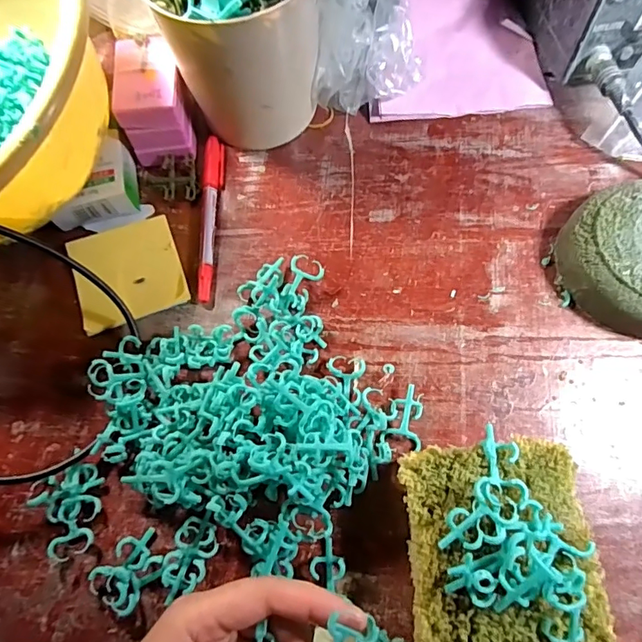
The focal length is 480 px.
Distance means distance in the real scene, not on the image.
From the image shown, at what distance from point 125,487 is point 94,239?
18.2 cm

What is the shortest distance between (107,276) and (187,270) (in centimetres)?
5.7

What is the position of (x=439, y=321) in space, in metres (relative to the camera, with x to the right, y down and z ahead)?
(0.081, 0.001, 0.326)

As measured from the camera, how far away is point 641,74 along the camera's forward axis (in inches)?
13.41

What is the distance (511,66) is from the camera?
403 mm

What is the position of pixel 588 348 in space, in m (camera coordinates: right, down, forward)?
(0.176, 0.018, 0.315)

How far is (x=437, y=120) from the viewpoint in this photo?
0.388 metres

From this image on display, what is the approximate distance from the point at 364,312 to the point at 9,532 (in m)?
0.260

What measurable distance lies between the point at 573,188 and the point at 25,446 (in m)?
0.425

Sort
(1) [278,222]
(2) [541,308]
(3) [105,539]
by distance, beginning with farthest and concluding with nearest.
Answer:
1. (1) [278,222]
2. (2) [541,308]
3. (3) [105,539]

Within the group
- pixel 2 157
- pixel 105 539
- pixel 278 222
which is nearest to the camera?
pixel 2 157

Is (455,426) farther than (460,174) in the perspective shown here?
No

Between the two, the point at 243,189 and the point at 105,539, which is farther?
the point at 243,189

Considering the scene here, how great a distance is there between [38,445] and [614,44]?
19.44 inches

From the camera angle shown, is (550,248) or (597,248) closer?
(597,248)

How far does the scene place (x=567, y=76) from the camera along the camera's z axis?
372 mm

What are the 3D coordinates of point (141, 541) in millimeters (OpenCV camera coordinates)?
(-106, 131, 280)

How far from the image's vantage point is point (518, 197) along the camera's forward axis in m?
0.360

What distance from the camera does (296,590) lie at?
228 millimetres

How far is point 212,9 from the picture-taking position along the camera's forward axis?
27.4 cm

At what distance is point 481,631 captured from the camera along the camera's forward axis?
0.227 m

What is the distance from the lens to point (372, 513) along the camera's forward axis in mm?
283

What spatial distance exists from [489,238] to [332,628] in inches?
10.49
